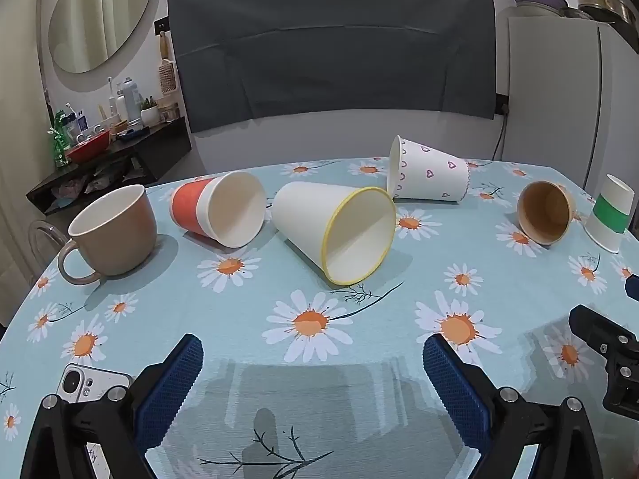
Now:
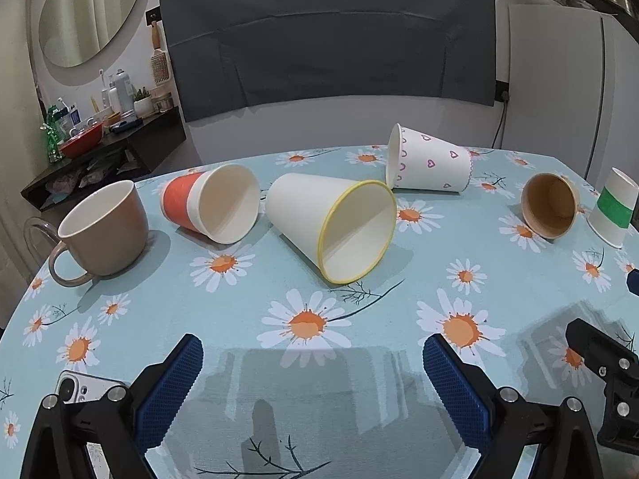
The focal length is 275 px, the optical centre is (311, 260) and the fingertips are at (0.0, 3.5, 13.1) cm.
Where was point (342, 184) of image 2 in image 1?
[344, 191]
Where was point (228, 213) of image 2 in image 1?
[235, 218]
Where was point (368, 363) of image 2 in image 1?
[368, 358]
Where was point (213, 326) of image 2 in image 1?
[220, 324]
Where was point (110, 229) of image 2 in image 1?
[120, 230]
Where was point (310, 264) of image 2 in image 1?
[313, 267]
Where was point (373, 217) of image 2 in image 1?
[374, 224]
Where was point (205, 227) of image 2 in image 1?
[213, 231]
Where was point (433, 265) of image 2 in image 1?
[431, 268]
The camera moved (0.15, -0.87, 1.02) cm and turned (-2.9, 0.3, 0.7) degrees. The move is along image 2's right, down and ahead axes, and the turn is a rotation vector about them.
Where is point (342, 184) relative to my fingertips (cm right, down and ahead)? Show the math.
In image 1: (344, 191)
Lens distortion: small
Corrected for the turn = (344, 191) rotated by (2.9, -0.3, -0.7) degrees = (342, 176)
Shift in y = 176 - 184 = -8 px, too small to triangulate
Depth ≈ 17.1 cm
Right of the camera = (x - centre x) × depth / focal length = (342 - 311) × 17.1 / 275 = 1.9 cm
Down from the camera = (y - centre y) × depth / focal length = (184 - 260) × 17.1 / 275 = -4.7 cm
From the fingertips = (right, down, depth) - fingertips = (1.9, -4.7, 17.1) - (0.0, 3.5, 13.1) = (1.9, -8.2, 4.0) cm
Would closing now pinch that exact spot? no
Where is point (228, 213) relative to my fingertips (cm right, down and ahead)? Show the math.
In image 1: (235, 218)
Lens distortion: small
Corrected for the turn = (235, 218) rotated by (2.9, -0.3, -0.7) degrees = (232, 205)
Shift in y = 205 - 213 = -8 px, too small to triangulate
Depth ≈ 25.1 cm
Right of the camera ≈ -7.9 cm
Down from the camera ≈ -4.5 cm
From the fingertips = (right, down, depth) - fingertips = (-7.9, -4.5, 25.1) - (0.0, 3.5, 13.1) = (-7.9, -8.0, 12.0) cm
Would closing now pinch that exact spot? no
